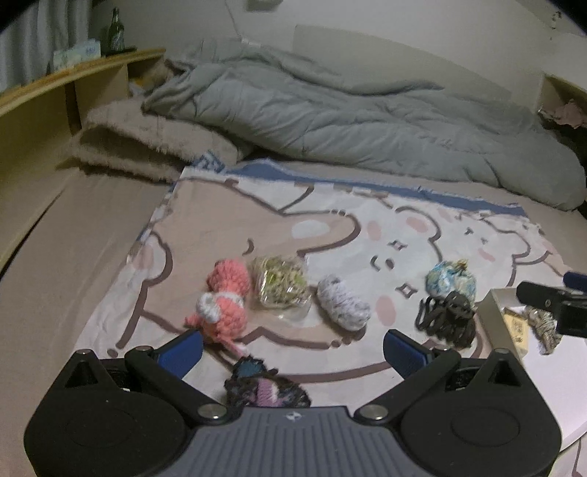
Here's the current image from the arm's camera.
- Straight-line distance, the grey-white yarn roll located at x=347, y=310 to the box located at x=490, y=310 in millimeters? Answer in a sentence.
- Going straight from the grey-white yarn roll located at x=347, y=310 to the box located at x=490, y=310 covers 234 millimeters.
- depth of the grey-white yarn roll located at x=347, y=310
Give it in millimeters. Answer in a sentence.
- Measured from the camera, the grey-white yarn roll located at x=347, y=310 is 318 millimeters away.
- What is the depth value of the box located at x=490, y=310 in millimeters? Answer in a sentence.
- Seen from the camera, the box located at x=490, y=310 lies at a depth of 333 millimeters.
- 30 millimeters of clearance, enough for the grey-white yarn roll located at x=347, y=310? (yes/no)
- no
